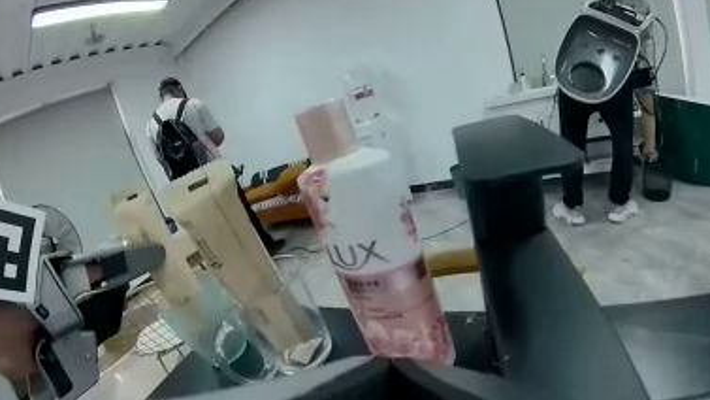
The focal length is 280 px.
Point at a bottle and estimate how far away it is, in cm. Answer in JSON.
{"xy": [356, 200], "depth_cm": 15.1}
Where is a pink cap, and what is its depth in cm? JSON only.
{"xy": [326, 129], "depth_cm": 14.5}
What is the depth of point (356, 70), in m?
2.387
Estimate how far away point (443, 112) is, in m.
2.516
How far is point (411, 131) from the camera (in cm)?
270.3
